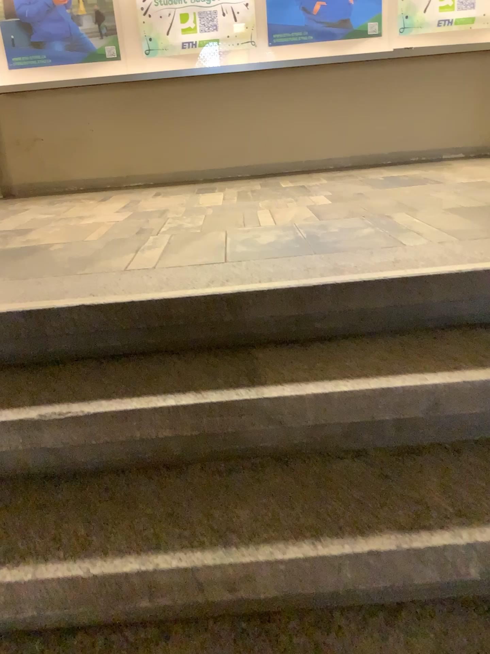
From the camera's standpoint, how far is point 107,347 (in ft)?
4.78

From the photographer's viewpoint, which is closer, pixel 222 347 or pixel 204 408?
pixel 204 408

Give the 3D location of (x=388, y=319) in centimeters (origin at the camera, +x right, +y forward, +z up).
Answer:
(38, 143, 0)

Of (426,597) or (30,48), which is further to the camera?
(30,48)

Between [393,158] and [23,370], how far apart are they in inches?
143

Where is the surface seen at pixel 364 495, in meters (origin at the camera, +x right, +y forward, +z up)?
(0.25, 1.10, -0.36)

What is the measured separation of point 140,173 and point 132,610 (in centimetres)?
373

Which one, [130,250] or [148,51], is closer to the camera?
[130,250]

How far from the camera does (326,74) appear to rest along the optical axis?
13.5 ft

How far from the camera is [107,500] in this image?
114 centimetres

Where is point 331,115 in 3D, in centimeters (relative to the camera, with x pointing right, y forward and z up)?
(68, 421, 159)

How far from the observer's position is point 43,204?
3643 mm

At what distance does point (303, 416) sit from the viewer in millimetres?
1176

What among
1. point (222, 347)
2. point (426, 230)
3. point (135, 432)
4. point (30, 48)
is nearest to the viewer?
point (135, 432)

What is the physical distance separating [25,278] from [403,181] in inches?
90.2

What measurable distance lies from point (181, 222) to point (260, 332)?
114 cm

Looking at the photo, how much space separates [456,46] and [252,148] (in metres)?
1.65

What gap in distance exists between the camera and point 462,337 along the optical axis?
4.52ft

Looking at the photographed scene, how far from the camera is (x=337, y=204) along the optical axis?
254cm

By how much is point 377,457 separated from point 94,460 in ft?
2.13

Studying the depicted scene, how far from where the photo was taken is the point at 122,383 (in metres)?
1.28

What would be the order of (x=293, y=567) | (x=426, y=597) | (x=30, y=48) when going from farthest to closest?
(x=30, y=48), (x=426, y=597), (x=293, y=567)

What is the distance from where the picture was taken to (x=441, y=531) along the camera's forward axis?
39.1 inches
